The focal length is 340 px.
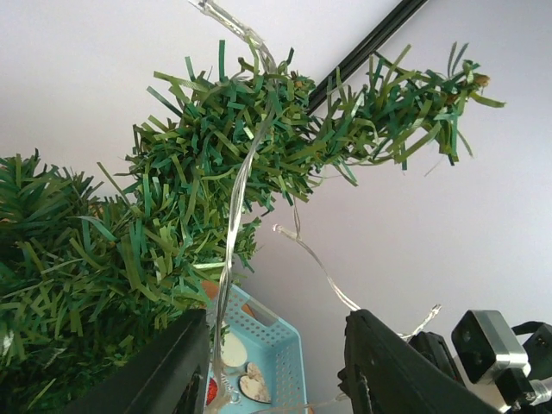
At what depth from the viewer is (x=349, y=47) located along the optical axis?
771 millimetres

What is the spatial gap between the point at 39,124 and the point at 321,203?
1.922 feet

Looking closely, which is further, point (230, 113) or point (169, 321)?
point (169, 321)

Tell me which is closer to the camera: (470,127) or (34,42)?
(34,42)

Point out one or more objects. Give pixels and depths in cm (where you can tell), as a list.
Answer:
- green branches [216,155]: 11.0 cm
- clear string [234,224]

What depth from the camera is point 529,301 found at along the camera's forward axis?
622 mm

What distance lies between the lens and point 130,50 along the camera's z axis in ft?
1.59

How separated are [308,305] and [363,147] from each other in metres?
0.76

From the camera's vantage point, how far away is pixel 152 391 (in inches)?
2.29

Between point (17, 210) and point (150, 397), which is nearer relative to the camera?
point (150, 397)

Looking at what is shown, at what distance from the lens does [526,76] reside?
64.6 centimetres

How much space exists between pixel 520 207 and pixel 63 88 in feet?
2.64

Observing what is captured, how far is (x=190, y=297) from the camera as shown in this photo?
0.446 ft

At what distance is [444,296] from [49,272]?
731 mm

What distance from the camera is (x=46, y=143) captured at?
528mm

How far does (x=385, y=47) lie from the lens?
78.5 centimetres

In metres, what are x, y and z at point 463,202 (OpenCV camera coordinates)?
(0.389, -0.012, 0.684)

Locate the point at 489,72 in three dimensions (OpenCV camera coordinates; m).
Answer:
(0.439, -0.276, 0.677)
